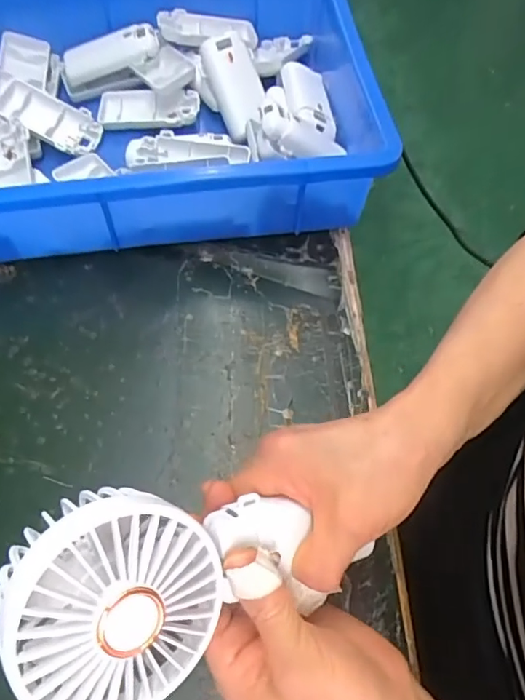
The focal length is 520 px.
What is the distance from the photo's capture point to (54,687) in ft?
0.548

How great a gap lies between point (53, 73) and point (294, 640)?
22.73 inches

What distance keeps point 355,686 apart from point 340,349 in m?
0.238

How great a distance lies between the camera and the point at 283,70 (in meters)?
0.517

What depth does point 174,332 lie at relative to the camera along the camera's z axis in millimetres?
403

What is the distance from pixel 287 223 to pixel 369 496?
26.9 cm

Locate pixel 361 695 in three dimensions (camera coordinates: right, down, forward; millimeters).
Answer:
(39, 139, 202)

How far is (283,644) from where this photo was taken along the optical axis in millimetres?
201

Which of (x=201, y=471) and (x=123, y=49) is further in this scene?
(x=123, y=49)

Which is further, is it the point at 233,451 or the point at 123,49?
the point at 123,49

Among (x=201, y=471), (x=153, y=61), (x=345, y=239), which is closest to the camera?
(x=201, y=471)

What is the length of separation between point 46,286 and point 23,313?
0.030 metres

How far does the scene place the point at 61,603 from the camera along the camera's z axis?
0.544ft

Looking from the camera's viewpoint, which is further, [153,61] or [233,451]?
[153,61]

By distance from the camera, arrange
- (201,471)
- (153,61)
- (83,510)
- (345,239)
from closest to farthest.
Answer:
(83,510) < (201,471) < (345,239) < (153,61)

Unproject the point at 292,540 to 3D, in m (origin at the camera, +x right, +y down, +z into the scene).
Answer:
(0.013, 0.087, 0.233)

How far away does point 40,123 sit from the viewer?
490 millimetres

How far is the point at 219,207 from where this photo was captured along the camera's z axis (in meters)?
0.405

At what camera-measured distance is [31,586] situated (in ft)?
0.531

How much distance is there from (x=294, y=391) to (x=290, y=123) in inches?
8.14

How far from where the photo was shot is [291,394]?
37.4cm

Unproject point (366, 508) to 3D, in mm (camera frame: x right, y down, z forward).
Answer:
(44, 69, 224)

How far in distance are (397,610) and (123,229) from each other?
0.330m
